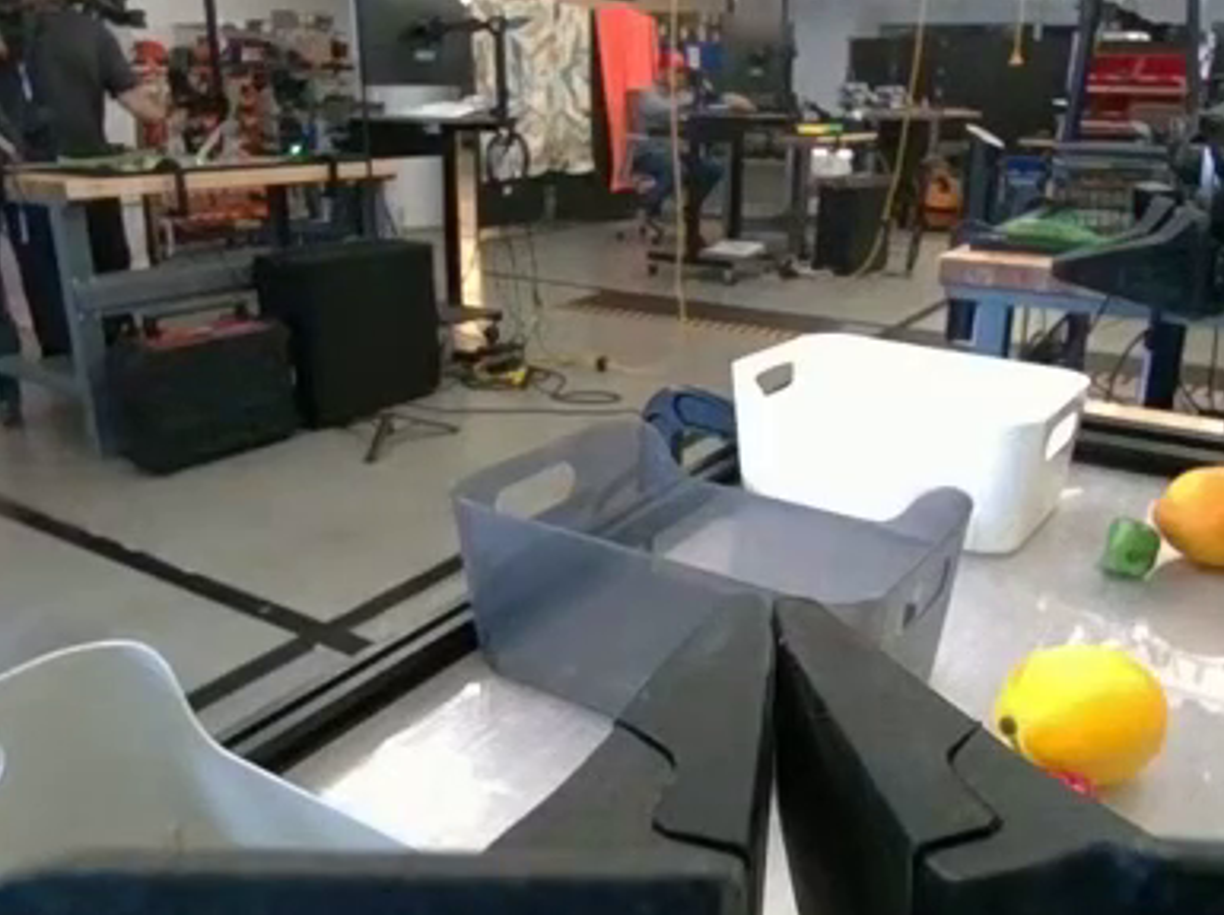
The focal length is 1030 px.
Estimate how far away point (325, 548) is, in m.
2.605
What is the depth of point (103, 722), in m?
0.302
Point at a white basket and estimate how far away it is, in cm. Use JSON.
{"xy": [885, 424], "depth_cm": 58.7}
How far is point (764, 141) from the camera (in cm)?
496.1
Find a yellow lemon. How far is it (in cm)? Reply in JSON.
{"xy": [1082, 697], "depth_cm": 36.5}
